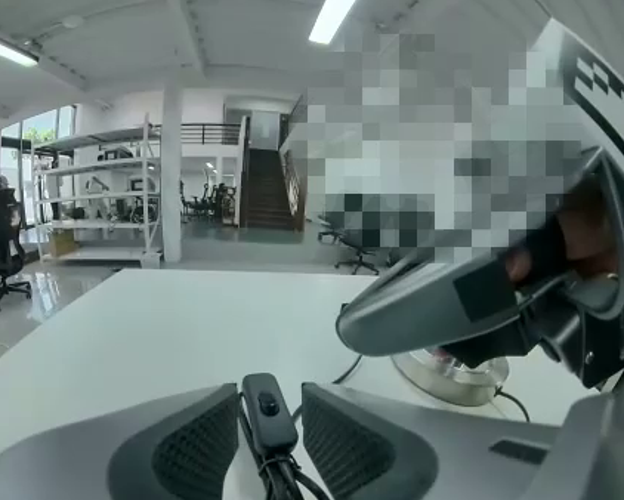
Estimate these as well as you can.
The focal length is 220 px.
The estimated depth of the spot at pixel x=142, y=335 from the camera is twenty-one centimetres.
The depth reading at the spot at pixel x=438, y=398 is eighteen centimetres.
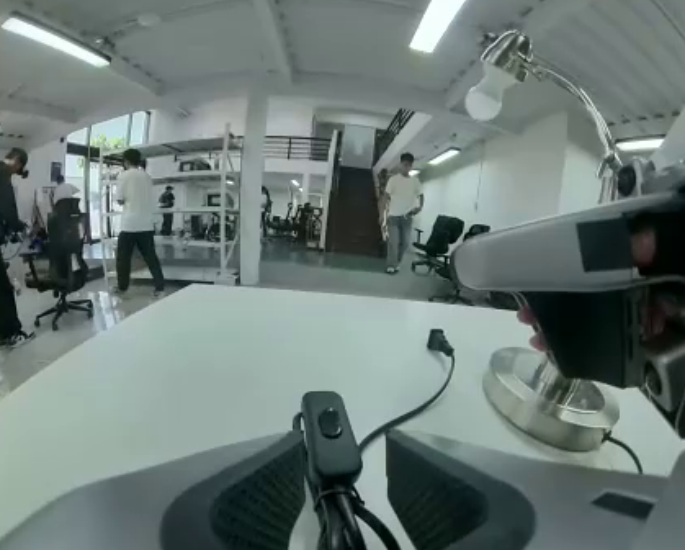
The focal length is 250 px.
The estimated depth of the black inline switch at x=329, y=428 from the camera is eleven centimetres.
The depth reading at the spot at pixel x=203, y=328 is thirty-one centimetres.
